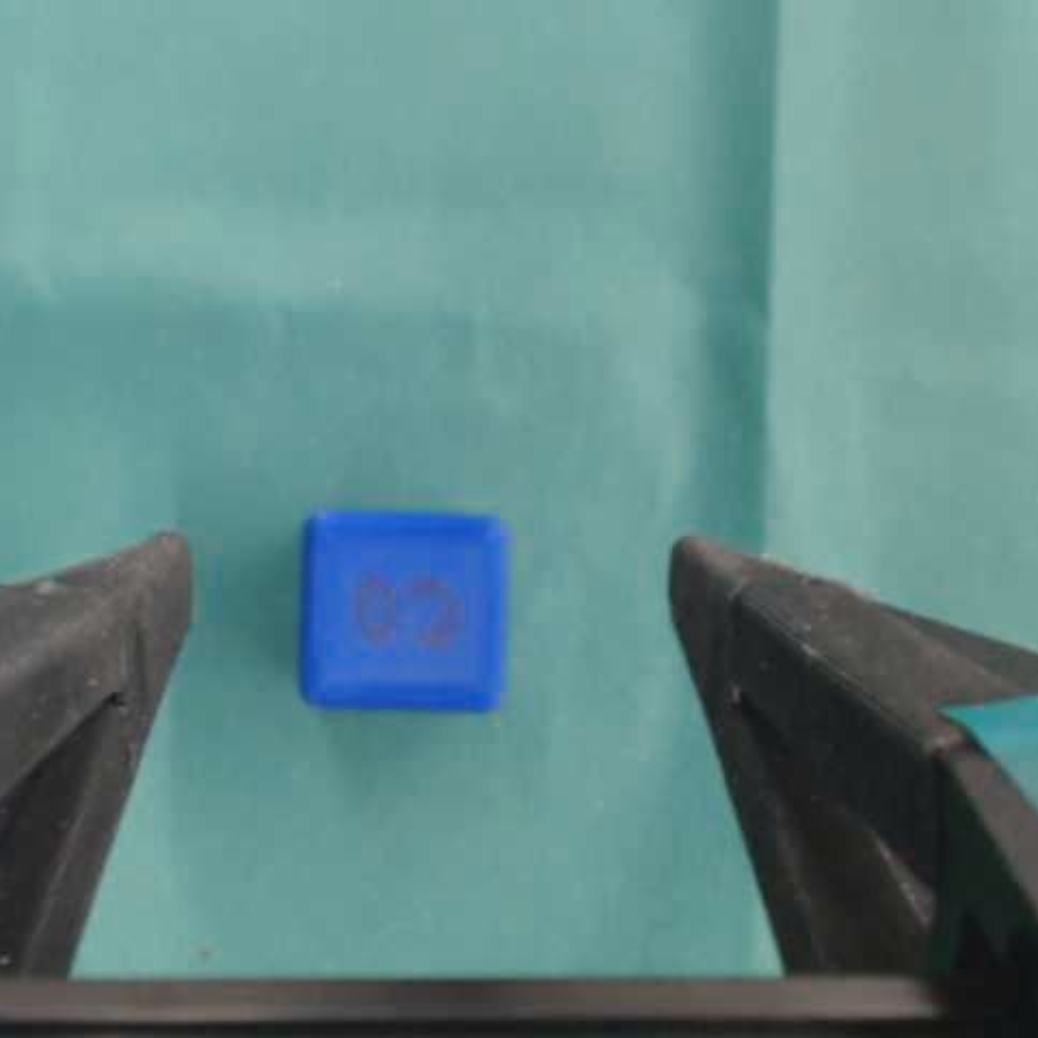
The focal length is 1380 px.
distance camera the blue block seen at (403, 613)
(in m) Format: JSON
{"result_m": 0.259}
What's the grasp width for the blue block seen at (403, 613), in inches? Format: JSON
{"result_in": 1.5}
